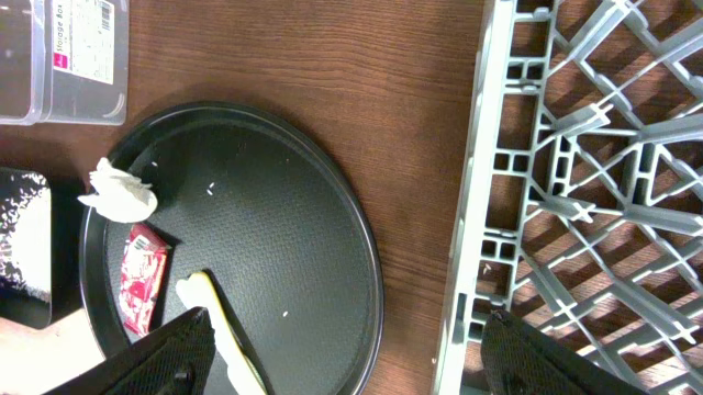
The white tissue lies ahead of the gripper tips, along the gripper axis, by 25 cm.
Centering the tool tip on the white tissue calls for a sideways translation of 23 cm to the left.
